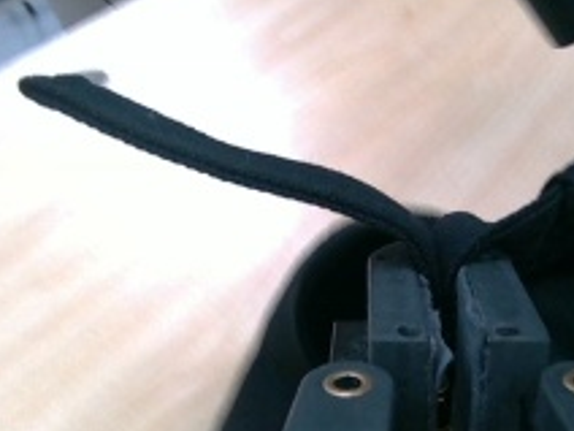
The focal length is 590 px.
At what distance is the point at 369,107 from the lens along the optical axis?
0.348 m

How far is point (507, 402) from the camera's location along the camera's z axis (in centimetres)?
7.3

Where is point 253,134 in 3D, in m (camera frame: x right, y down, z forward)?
(-0.018, -0.047, 0.353)

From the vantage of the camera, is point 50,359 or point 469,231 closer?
point 469,231

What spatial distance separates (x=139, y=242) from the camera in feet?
1.000

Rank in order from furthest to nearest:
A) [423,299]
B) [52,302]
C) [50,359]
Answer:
1. [52,302]
2. [50,359]
3. [423,299]

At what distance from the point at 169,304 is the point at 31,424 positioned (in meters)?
0.070

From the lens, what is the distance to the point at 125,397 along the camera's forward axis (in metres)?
0.238

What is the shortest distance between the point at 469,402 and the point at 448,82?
301 millimetres

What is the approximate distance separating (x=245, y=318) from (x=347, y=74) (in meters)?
0.193

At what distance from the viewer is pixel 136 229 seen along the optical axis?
31.3 centimetres

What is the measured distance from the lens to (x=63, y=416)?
238 mm

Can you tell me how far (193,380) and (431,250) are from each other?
0.161 meters

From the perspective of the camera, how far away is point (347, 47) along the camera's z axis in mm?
405

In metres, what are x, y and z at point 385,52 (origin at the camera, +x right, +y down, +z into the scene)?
(0.066, -0.106, 0.389)

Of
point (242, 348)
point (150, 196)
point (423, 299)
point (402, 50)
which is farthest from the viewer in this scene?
point (402, 50)

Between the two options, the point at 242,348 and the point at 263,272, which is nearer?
the point at 242,348

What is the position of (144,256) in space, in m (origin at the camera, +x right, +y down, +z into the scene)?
(-0.067, 0.020, 0.296)

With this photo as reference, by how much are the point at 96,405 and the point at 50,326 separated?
0.178ft

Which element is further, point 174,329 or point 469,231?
point 174,329

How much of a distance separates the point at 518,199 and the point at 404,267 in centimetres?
19.2

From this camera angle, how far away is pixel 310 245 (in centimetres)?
27.6

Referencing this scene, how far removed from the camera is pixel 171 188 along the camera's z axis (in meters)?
0.331
